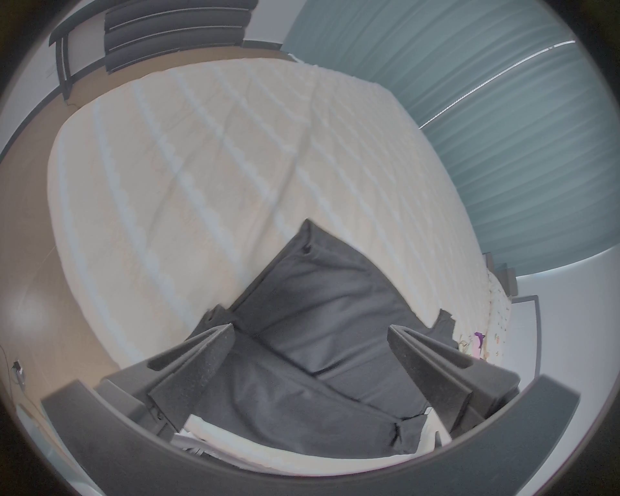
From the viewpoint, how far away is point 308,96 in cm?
30.8

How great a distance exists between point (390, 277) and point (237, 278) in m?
0.254

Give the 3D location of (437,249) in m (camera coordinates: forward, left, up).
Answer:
(0.421, -0.377, -0.005)

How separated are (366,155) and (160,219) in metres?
0.400

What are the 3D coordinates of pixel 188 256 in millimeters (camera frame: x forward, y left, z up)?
(150, 125, -9)

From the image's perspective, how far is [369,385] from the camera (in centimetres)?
20.4

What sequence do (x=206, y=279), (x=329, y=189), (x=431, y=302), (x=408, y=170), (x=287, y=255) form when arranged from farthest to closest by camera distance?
(x=408, y=170)
(x=431, y=302)
(x=329, y=189)
(x=287, y=255)
(x=206, y=279)

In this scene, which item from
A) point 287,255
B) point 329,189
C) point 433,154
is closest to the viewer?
point 287,255

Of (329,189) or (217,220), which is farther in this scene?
(329,189)

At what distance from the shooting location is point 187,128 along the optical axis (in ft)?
0.563

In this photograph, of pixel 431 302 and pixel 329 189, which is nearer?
pixel 329 189

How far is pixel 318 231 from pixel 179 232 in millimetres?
165

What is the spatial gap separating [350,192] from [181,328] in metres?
0.307

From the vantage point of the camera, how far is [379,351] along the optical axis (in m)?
0.223

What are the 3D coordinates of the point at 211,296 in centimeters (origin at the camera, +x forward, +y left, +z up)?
(15.3, 10.0, -4.9)

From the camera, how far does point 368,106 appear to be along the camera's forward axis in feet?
1.528

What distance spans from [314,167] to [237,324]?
24.8cm

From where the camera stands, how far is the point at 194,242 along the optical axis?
0.156 meters

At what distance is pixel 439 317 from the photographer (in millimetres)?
354

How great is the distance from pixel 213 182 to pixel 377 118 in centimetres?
58.0

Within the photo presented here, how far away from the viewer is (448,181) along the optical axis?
0.762 metres

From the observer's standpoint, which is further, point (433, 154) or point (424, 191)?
point (433, 154)

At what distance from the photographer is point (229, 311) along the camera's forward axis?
0.154 metres
